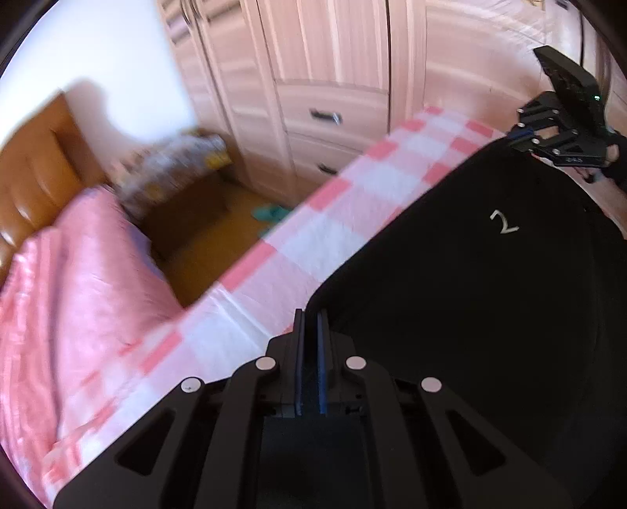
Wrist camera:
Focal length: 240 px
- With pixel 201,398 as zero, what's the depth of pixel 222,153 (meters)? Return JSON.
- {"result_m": 0.949}
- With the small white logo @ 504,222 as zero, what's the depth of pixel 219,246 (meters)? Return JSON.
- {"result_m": 0.937}
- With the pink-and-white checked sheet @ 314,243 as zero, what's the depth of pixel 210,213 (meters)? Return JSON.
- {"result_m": 0.963}
